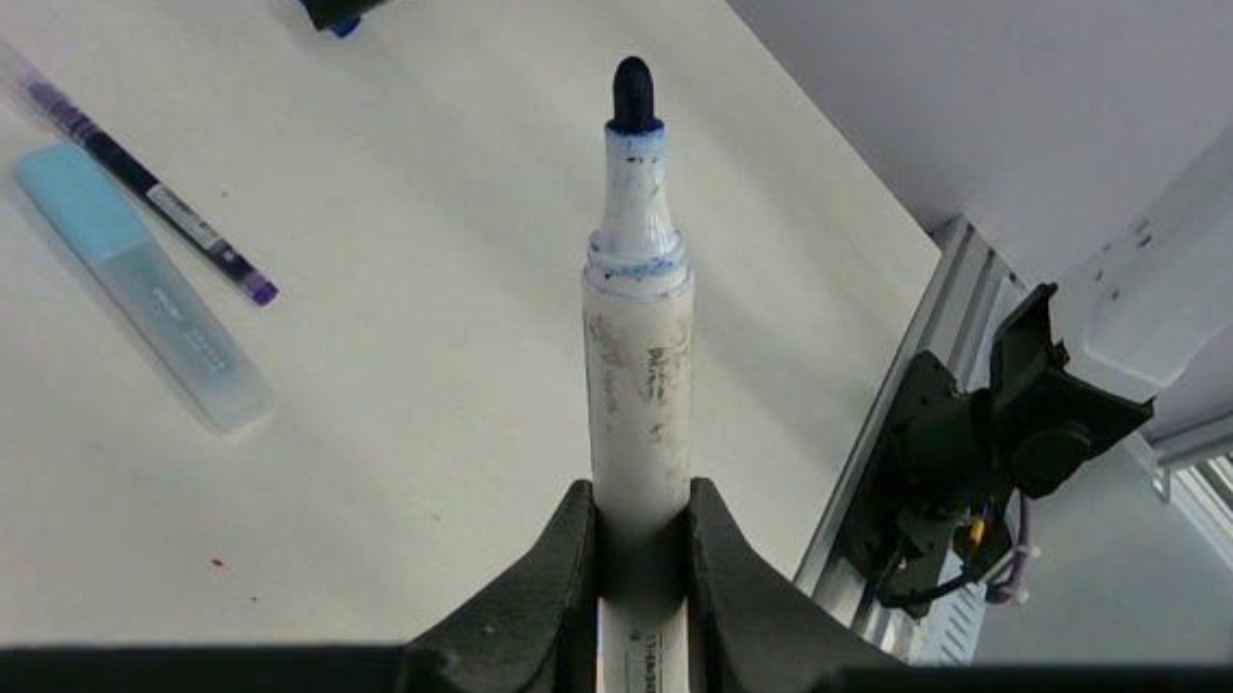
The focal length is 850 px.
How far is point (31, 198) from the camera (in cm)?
29.7
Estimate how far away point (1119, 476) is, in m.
0.719
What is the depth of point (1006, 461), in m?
0.461
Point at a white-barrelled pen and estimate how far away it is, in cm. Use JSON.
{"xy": [634, 307], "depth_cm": 10.6}
